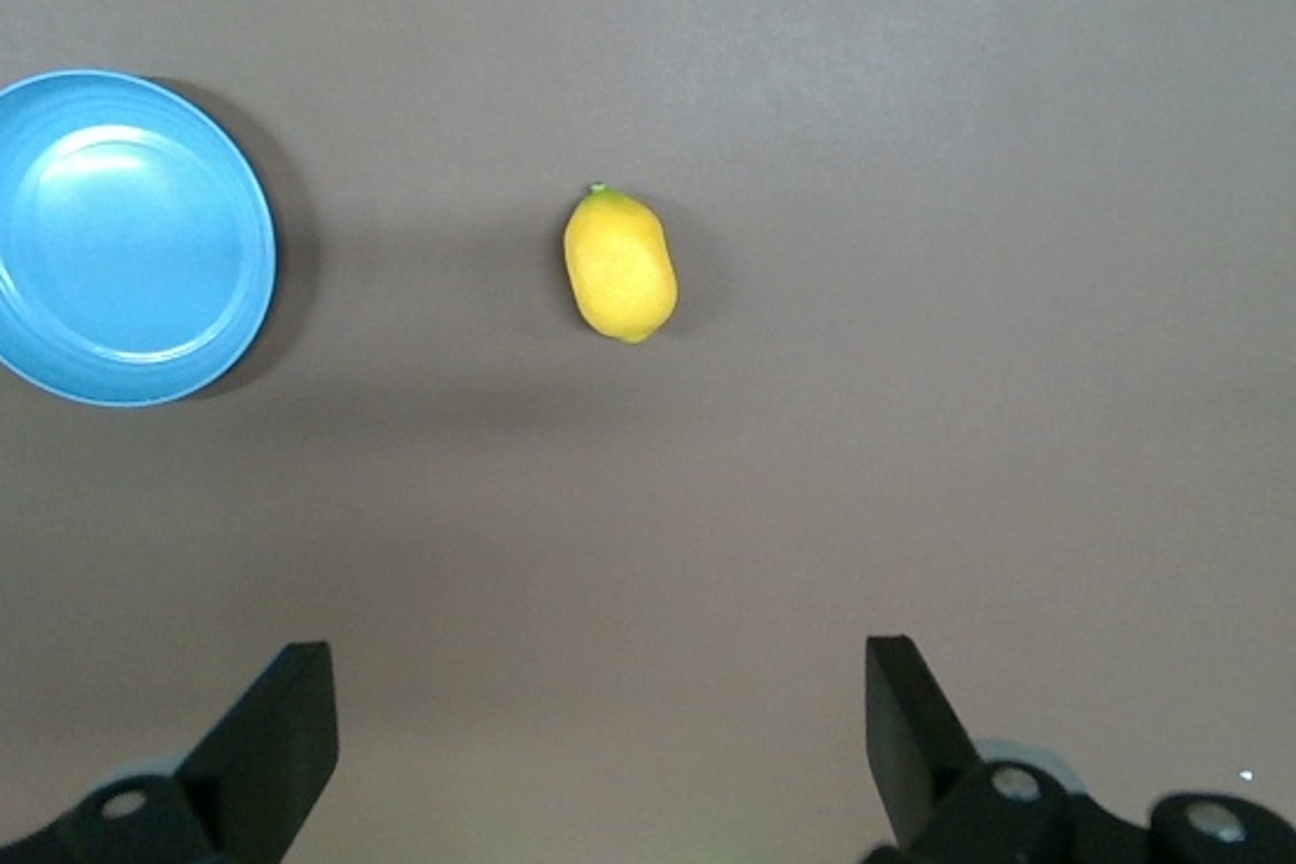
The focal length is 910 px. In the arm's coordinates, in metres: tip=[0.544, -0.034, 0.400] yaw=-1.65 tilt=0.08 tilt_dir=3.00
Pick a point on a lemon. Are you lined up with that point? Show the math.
Lemon: at (622, 276)
Spot straight below the gripper: (638, 305)
Offset right in the picture ≈ -0.008 m
Offset up in the picture ≈ 0.016 m
Picture right, in the arm's axes = (cos(yaw), sin(yaw)) = (cos(-1.65), sin(-1.65)) = (-0.079, -0.997)
Picture up, in the arm's axes = (-sin(yaw), cos(yaw)) = (0.997, -0.079)
Move = offset right × picture right + offset up × picture up = -0.008 × (-0.079, -0.997) + 0.016 × (0.997, -0.079) = (0.017, 0.007) m
Goal = tip + move = (0.544, -0.034) + (0.017, 0.007) = (0.561, -0.027) m
Distance to move = √(0.017² + 0.007²) = 0.018 m
Lined up (within 0.02 m)? 0.018 < 0.02, so yes
